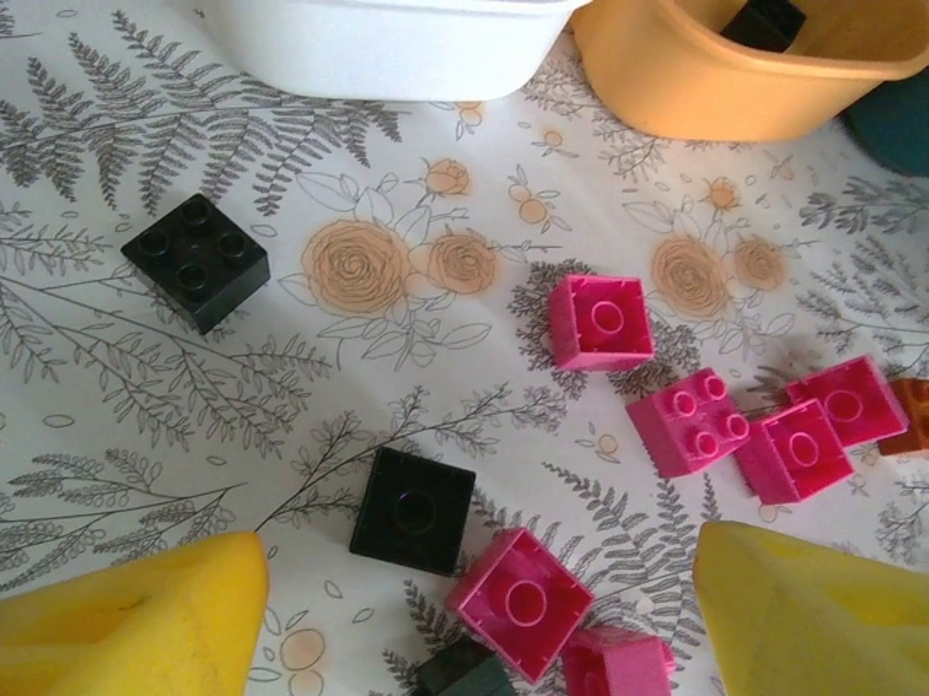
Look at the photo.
For my lab report, what is the width of the pink lego at [601, 332]? 3.6 centimetres
Compute the depth of the pink lego at [601, 332] in camera coordinates. 20.6 centimetres
Report the depth value at the small black plastic block at [195, 253]. 17.8 centimetres
